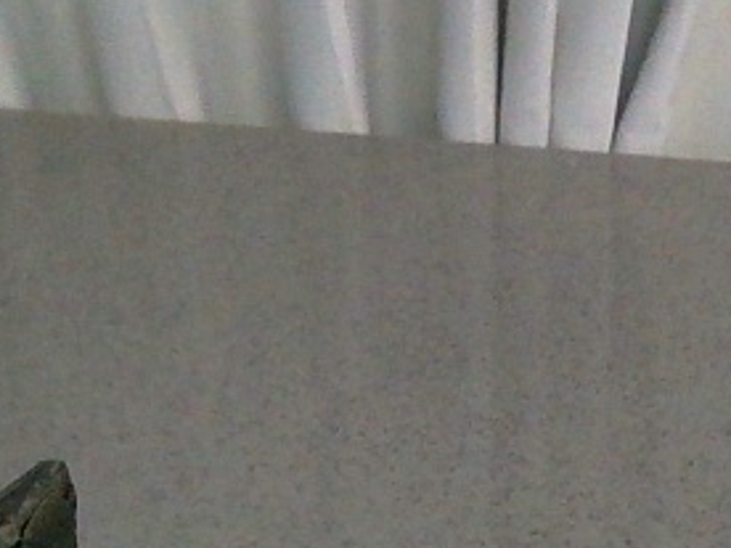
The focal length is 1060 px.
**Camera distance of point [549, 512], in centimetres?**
approximately 41.0 centimetres

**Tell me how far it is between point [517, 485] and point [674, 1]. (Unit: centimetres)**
approximately 30.6 centimetres

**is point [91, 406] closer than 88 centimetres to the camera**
yes

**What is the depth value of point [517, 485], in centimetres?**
approximately 42.4 centimetres

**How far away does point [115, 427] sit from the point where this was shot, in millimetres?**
approximately 470 millimetres

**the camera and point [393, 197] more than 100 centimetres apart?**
no

